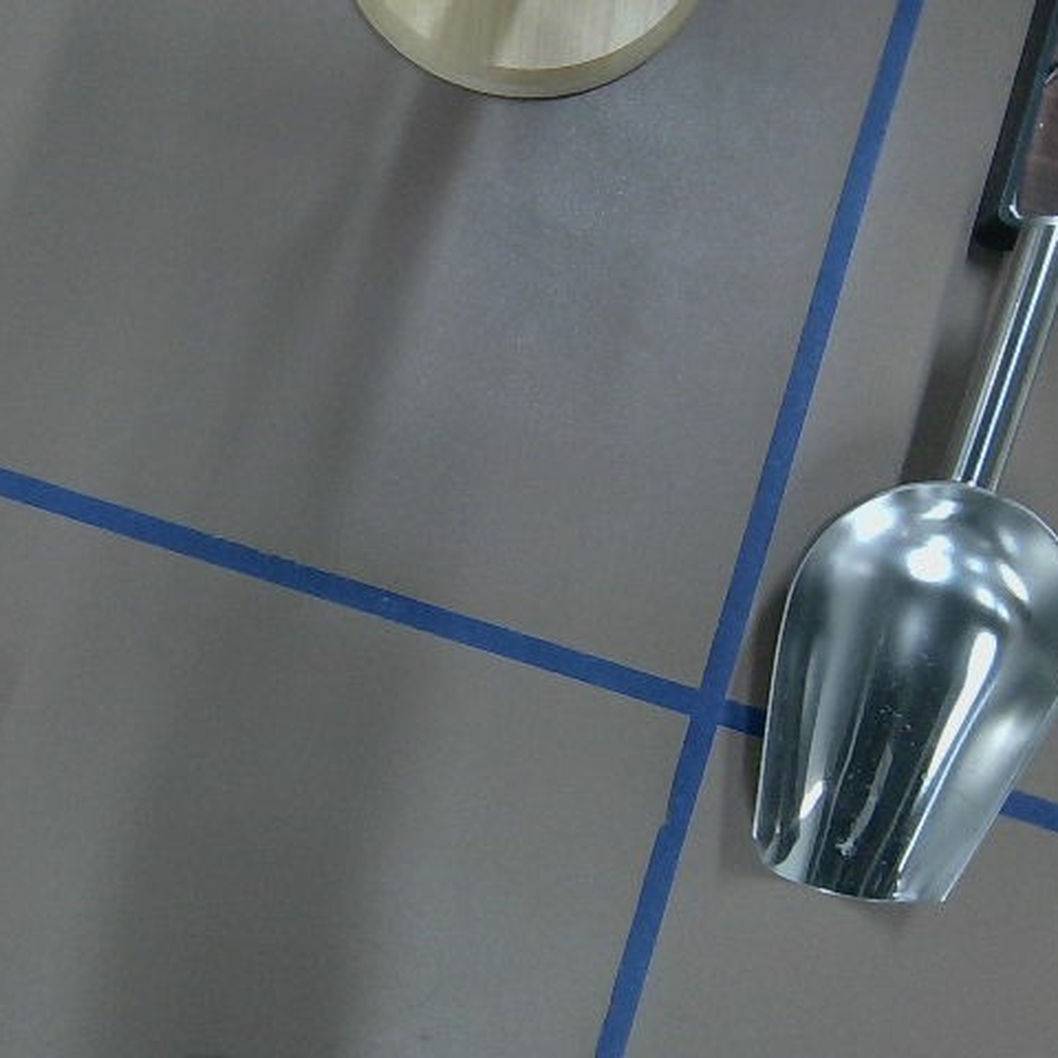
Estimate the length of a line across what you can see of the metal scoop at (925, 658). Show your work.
Real span ≈ 21.9 cm
Opposite edges: (875, 897), (1012, 257)
Apparent span = √((1012 - 875)² + (897 - 257)²) = 654 px
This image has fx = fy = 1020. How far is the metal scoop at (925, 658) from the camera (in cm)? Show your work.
Distance from the camera = focal length × real span / apparent span = 1020 × 21.9 / 654 = 34.2 cm
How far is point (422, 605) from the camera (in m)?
0.367
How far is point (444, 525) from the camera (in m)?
0.370
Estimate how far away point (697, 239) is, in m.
0.386
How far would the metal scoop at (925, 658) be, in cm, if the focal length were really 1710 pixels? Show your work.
Distance from the camera = focal length × real span / apparent span = 1710 × 21.9 / 654 = 57.3 cm
